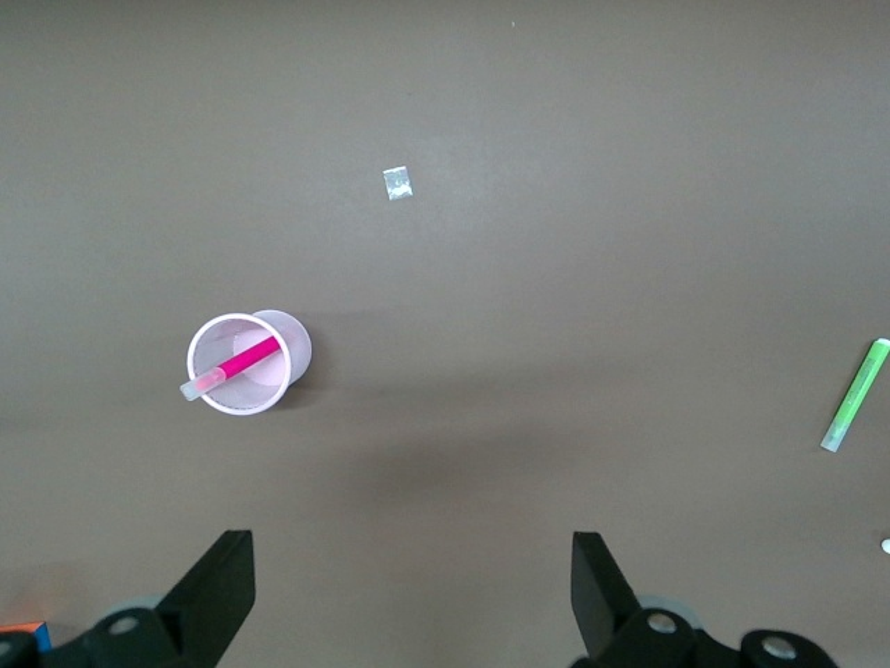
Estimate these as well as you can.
how much further does the gripper need to advance to be level with the small white scrap seen at 397,180
Report lengths in m. Roughly is fine. Return JSON.
Answer:
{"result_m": 0.39}
side-to-side offset of the small white scrap seen at 397,180 from fingertips
Report lengths in m. Roughly is fine. Return JSON. Use signs: + is right.
Answer:
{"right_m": -0.04}
